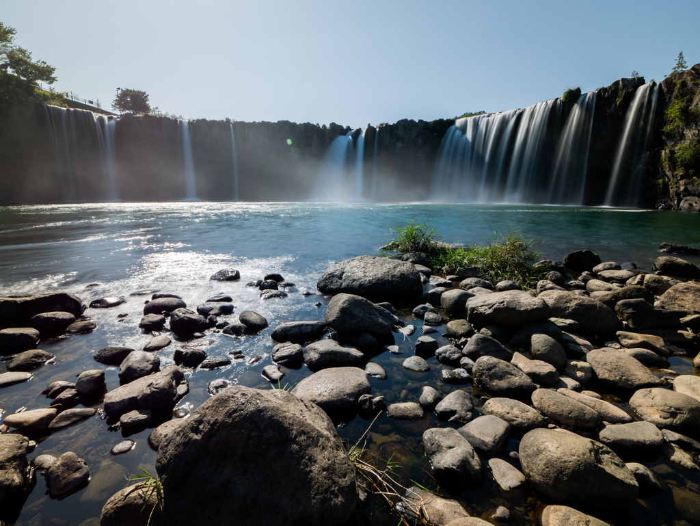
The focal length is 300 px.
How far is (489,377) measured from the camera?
9.83 feet

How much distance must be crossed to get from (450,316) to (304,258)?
16.5 feet

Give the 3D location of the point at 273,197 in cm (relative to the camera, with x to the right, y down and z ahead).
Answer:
(-1193, -1018, 4631)

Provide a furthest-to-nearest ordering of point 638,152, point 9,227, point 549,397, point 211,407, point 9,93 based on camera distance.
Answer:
point 9,93
point 638,152
point 9,227
point 549,397
point 211,407

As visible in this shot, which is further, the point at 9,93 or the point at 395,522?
the point at 9,93

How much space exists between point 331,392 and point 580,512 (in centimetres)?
183

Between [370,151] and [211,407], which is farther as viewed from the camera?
[370,151]

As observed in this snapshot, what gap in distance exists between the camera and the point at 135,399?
2.62 meters

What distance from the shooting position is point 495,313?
12.9ft

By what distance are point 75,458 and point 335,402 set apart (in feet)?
6.16

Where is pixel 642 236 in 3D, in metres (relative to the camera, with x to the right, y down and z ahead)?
(11.78, -1.07, 12.01)

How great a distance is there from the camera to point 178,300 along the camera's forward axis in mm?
4973

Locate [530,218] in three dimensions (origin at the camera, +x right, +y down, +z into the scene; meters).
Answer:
(10.52, -2.60, 17.44)

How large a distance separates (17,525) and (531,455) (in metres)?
3.19

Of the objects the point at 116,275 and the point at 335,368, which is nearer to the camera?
the point at 335,368

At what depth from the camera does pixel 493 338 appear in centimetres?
360

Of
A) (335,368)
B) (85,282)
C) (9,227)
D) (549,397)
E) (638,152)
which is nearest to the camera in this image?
(549,397)

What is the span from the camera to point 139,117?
3850 centimetres

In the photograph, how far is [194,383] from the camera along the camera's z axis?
3.05m

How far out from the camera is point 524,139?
29.7 meters

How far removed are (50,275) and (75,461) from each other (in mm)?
6880

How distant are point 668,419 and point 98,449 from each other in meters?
4.49

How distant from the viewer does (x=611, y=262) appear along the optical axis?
23.9ft
